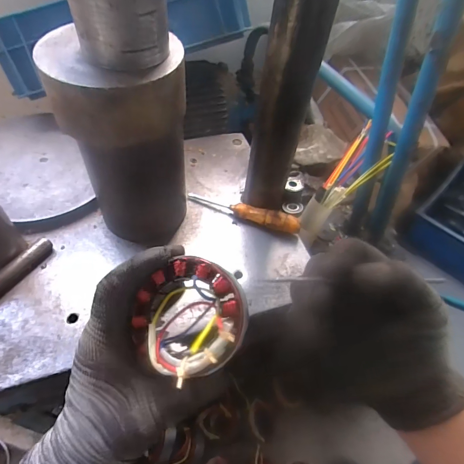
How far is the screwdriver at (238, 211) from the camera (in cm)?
54.8
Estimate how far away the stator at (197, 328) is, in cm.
25.8
